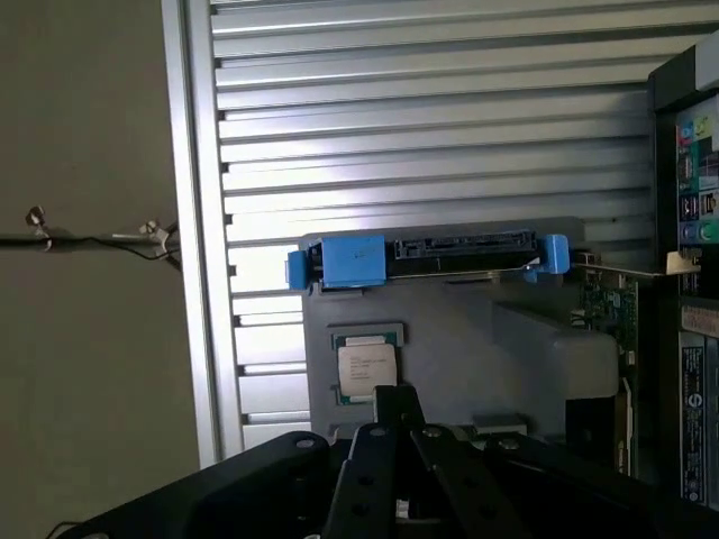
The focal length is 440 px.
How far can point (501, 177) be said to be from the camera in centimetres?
33.3

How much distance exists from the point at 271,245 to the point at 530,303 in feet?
0.655

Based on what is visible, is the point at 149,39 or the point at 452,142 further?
the point at 149,39

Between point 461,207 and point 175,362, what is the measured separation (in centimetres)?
105.2

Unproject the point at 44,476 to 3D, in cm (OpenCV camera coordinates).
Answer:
(-86.6, 55.7, 120.4)

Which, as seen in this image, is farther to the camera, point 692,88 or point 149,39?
point 149,39

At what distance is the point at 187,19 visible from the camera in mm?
333

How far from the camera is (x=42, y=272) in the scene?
1176 millimetres

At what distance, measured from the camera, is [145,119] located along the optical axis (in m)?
1.137

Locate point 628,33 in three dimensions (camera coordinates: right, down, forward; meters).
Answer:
(0.199, -0.178, 0.322)

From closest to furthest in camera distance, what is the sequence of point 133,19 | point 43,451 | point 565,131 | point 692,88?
point 692,88, point 565,131, point 133,19, point 43,451

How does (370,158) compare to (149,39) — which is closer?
(370,158)

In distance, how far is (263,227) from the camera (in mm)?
338

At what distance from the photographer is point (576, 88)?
12.86 inches

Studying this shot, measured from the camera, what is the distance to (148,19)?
3.679 ft

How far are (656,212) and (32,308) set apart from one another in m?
1.406

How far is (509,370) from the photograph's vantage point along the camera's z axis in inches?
13.08

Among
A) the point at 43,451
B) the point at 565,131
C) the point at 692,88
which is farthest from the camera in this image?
the point at 43,451

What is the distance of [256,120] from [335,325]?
0.165 meters

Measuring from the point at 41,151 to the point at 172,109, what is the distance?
3.621ft

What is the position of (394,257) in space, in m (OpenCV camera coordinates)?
(0.015, -0.007, 0.185)

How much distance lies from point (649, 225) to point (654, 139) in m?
0.063

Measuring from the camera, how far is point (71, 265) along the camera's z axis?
1170 mm
